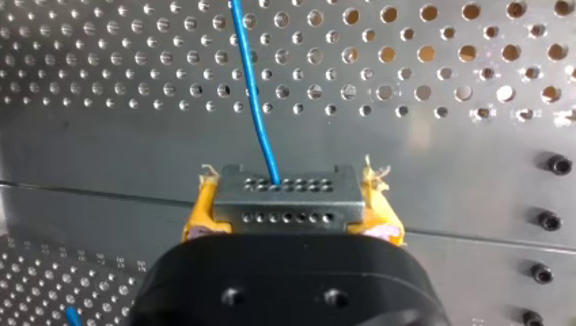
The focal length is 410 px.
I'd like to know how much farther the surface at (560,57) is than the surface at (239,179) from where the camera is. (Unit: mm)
85 millimeters.
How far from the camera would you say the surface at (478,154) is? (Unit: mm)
239 millimeters.
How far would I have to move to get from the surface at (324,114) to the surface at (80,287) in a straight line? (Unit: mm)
258 millimeters.
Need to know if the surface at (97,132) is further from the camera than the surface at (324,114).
Yes.
